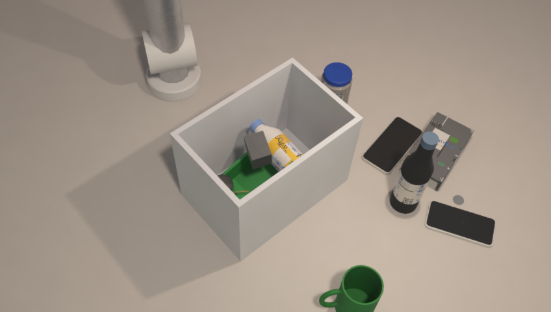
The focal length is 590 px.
camera depth of the mug located at [358, 288] (m)	1.143
depth at the phone located at [392, 145] (m)	1.336
farther item, pixel [129, 54] vs the bottle located at [414, 175]	pixel [129, 54]
pixel [436, 167] depth estimate (m)	1.270
depth reading for the block located at [258, 149] (m)	1.100
